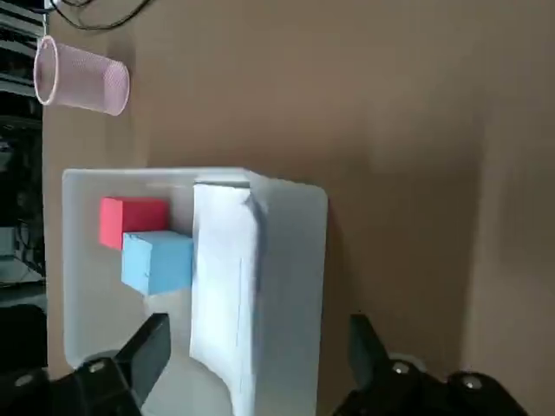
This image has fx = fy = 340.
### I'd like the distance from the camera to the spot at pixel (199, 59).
39.3 cm.

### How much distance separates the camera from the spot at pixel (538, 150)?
19.6 cm.

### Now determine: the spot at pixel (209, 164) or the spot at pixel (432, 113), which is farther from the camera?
The spot at pixel (209, 164).

